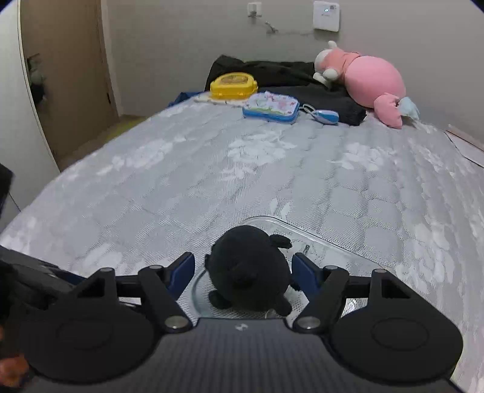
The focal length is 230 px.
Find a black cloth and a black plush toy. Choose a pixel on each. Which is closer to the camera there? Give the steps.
Black cloth: at (289, 78), depth ≈ 73.0 cm
Black plush toy: at (249, 272), depth ≈ 17.9 cm
Compare the depths: 17.9 < 73.0
Closer to the camera: black plush toy
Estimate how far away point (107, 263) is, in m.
0.27
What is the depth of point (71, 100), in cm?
142.1
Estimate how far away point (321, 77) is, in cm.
77.1
